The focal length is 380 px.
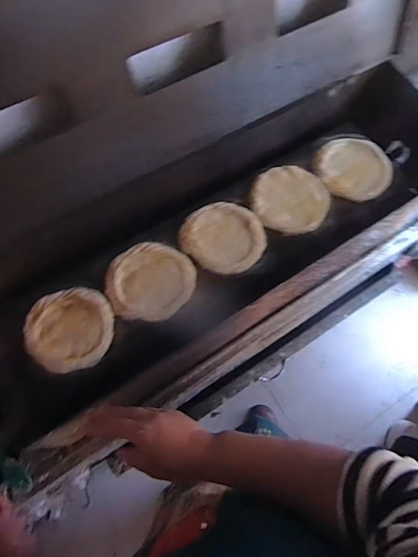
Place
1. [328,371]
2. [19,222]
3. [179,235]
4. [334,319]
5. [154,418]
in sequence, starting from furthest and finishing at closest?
[328,371]
[334,319]
[179,235]
[19,222]
[154,418]

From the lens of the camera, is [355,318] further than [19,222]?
Yes

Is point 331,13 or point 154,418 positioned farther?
point 331,13

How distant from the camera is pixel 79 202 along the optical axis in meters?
0.611

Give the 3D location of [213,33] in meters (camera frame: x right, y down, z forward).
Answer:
(0.007, -0.355, 0.552)

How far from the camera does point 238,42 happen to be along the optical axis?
57.5 centimetres

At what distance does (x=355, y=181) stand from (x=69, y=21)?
1.783ft

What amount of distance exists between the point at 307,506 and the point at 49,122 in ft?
1.816

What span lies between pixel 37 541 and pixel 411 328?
1429 mm

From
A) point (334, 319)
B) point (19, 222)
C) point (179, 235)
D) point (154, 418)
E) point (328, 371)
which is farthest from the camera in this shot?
point (328, 371)

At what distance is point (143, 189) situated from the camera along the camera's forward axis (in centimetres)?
65.7

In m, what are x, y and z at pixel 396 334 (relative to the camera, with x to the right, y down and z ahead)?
(0.717, 0.214, 1.456)

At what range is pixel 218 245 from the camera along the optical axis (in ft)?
2.183

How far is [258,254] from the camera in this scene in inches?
26.26

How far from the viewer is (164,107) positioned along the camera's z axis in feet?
1.962

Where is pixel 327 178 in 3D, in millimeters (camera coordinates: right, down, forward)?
(226, -191, 725)

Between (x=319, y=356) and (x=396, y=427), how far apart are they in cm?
34.4

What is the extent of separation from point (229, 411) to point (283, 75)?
1036 mm

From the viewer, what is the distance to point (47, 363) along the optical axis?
1.883 ft

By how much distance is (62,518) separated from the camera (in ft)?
3.620

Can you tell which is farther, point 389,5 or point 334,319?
point 334,319

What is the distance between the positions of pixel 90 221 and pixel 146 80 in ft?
0.772

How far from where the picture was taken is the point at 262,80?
636mm
